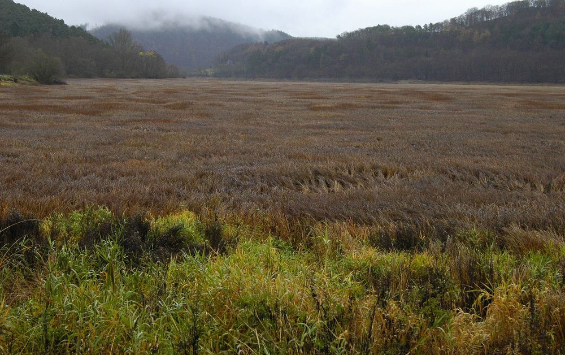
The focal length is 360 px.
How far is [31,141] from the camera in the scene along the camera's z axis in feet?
35.0

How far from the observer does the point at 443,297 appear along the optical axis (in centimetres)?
256

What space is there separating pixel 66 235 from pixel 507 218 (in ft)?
16.3

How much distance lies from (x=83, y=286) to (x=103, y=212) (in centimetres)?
206

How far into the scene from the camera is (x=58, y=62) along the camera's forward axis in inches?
2125

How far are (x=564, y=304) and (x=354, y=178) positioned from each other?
5.15 m

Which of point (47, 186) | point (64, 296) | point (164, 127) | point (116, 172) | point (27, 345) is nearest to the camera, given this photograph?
point (27, 345)

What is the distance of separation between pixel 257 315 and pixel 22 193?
478 centimetres

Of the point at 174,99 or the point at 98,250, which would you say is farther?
the point at 174,99

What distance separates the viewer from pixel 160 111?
21.4 metres

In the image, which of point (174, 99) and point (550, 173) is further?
point (174, 99)

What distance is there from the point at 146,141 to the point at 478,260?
10.4m

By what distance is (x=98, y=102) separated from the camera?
25594 millimetres

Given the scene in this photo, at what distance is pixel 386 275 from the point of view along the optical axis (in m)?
2.82

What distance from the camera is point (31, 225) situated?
379cm

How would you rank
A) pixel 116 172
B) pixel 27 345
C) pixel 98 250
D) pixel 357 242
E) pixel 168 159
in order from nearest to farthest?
pixel 27 345 < pixel 98 250 < pixel 357 242 < pixel 116 172 < pixel 168 159

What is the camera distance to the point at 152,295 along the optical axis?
239cm

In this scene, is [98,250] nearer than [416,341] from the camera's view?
No

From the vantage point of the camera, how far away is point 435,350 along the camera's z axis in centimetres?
205

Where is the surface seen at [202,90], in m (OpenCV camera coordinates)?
(-10.96, -11.97, 49.75)

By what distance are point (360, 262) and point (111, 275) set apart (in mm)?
2018

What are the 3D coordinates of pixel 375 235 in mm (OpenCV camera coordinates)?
(1035, 645, 4039)

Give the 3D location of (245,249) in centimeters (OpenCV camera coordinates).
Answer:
(-37, 72, 361)
